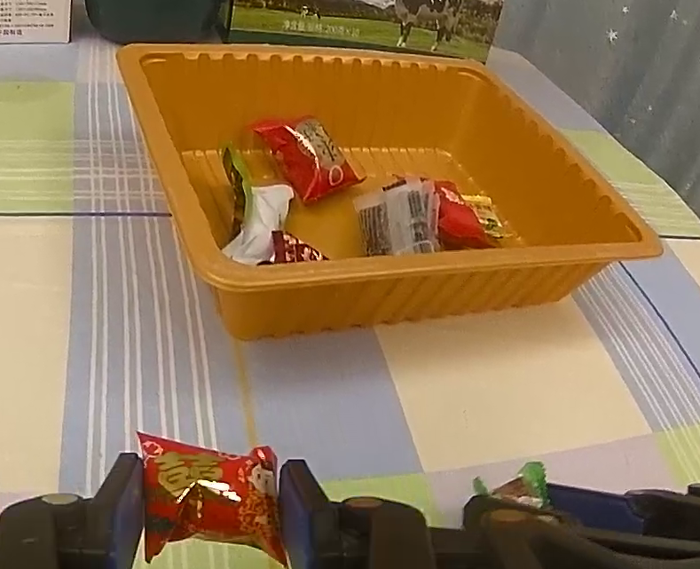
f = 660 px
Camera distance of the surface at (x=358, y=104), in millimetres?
approximately 439 mm

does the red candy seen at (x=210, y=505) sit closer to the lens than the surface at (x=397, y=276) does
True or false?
true

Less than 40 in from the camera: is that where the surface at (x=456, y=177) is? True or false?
true

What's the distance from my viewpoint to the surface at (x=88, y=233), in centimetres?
approximately 32.7 cm

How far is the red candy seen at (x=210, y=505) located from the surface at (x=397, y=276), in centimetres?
approximately 14.5 cm

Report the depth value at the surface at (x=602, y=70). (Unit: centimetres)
approximately 93.1 cm

